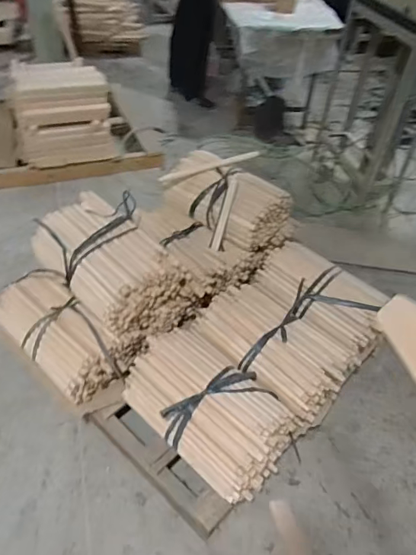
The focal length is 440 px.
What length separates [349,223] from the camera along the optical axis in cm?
224.4

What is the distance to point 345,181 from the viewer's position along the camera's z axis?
8.818ft

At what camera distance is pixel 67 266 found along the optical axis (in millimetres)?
1332

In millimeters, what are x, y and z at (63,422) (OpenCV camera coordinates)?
(-469, 469, 1440)

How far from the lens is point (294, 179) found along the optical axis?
2485 mm

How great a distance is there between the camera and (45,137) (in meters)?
2.316

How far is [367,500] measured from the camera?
1374 mm

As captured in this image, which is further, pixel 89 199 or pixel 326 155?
pixel 326 155

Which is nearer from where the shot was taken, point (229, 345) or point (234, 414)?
point (234, 414)

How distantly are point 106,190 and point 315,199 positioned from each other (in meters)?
1.174

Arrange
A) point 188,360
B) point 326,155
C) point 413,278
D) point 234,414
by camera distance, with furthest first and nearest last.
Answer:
point 326,155 > point 413,278 > point 188,360 > point 234,414

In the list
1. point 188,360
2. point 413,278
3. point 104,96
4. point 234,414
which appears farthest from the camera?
point 104,96

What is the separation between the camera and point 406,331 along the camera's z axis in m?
0.376

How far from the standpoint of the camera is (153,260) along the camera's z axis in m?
1.312

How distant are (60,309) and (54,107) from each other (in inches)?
54.46

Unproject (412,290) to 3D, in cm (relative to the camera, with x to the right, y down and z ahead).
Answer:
(88.0, 5.7, 191.7)

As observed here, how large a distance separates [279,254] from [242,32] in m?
1.625

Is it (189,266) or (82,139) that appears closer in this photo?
(189,266)

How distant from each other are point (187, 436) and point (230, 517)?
0.308 meters

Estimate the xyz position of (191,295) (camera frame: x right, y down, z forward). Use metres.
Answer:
(-0.055, 0.061, 1.510)

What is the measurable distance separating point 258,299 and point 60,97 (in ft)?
5.104

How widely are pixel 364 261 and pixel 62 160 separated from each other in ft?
5.377

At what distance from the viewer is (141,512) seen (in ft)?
4.159
